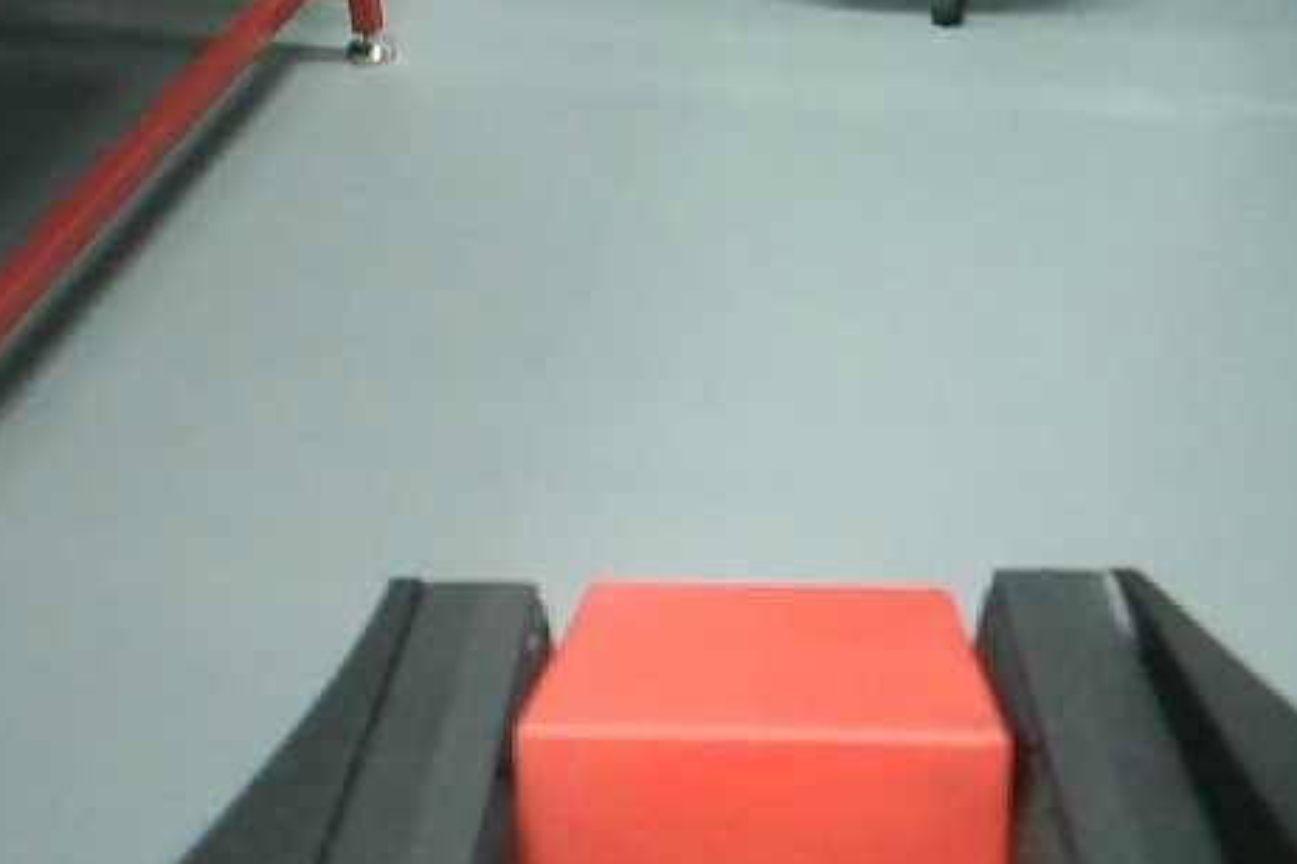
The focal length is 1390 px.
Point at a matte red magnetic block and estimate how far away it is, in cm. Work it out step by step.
Location: (763, 772)
Endpoints: (519, 796), (1008, 796)
Size in pixels = 1008 - 519 = 489 px
Physical size ≈ 3.5 cm
Depth = focal length × physical size / size in pixels = 1390 × 3.5 / 489 = 9.9 cm
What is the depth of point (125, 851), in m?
1.146
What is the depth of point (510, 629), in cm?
10.4
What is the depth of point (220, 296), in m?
1.761
